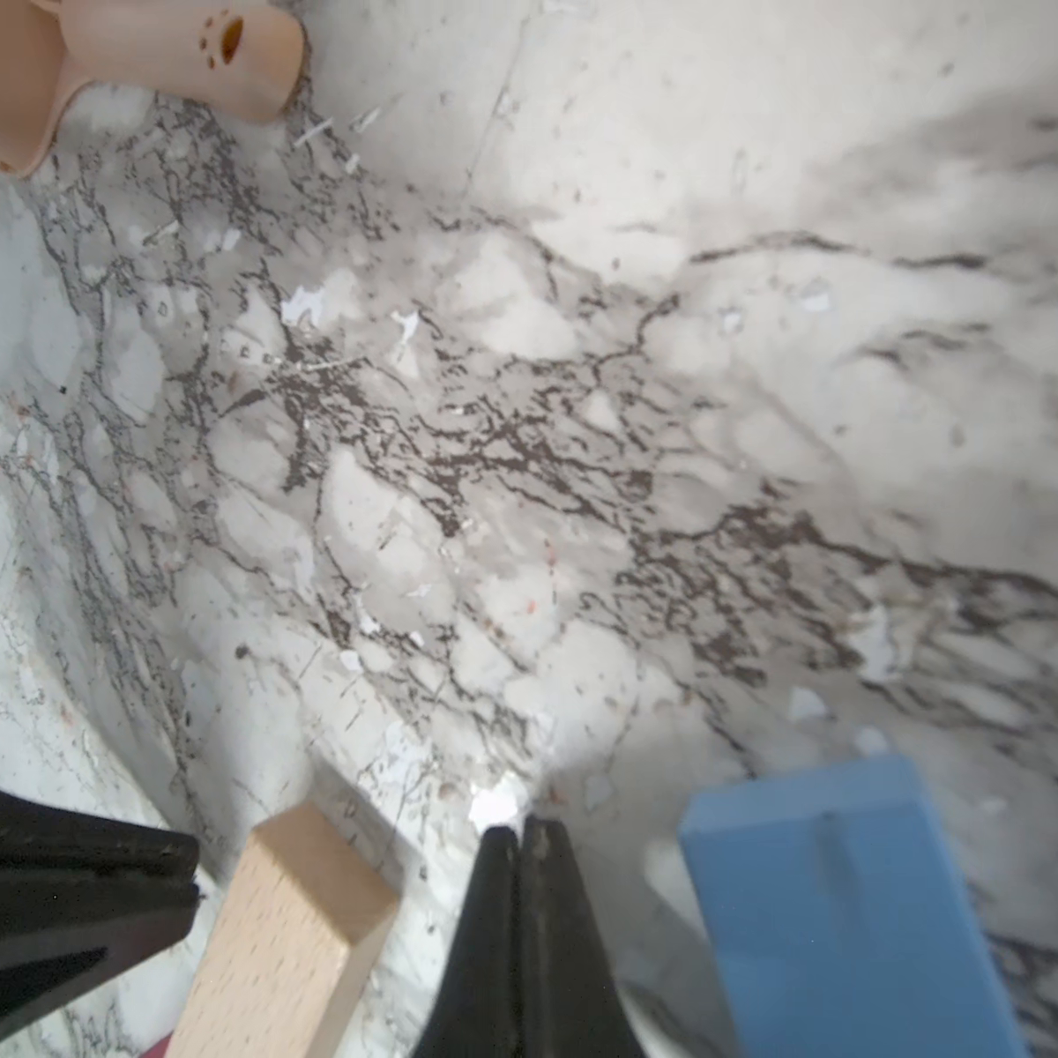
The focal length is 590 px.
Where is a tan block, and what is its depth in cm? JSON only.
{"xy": [306, 909], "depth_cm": 10.6}
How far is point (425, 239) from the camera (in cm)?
11.3
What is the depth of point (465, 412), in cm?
10.9
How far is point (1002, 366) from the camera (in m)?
0.073
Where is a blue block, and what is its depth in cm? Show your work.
Location: (853, 957)
Edge pixels: (720, 967), (965, 893)
Apparent span = √((965 - 720)² + (967 - 893)²) = 256 px
Physical span ≈ 2.9 cm
Distance = focal length · physical span / apparent span = 590 · 2.9 / 256 = 6.7 cm
